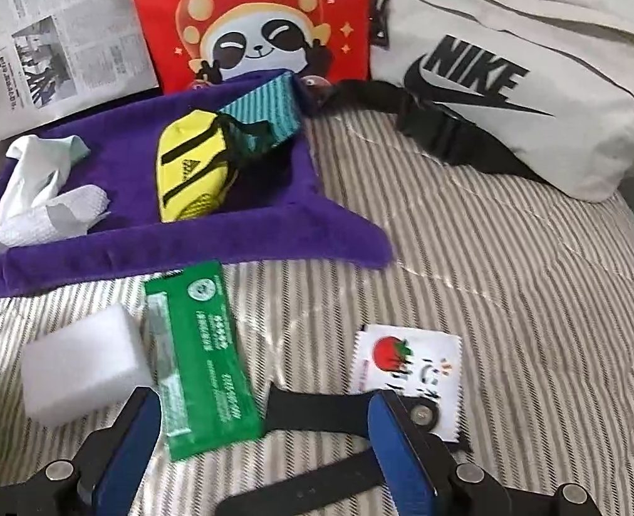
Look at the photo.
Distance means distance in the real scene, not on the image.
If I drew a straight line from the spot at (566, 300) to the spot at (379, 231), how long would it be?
14.6 centimeters
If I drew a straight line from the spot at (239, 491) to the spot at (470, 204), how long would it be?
26.0 centimeters
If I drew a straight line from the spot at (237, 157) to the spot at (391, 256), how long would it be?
12.7 centimeters
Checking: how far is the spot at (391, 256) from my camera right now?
25.2 centimeters
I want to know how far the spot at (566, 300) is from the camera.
23.2 centimeters
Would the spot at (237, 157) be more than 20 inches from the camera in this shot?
no
